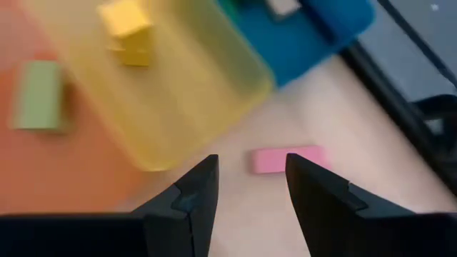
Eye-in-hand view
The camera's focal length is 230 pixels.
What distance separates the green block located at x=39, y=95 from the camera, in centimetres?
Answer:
19.4
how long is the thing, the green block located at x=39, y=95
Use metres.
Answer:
0.061
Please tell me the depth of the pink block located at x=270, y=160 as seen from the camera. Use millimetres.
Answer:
234
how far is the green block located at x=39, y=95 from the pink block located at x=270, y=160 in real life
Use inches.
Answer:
8.5
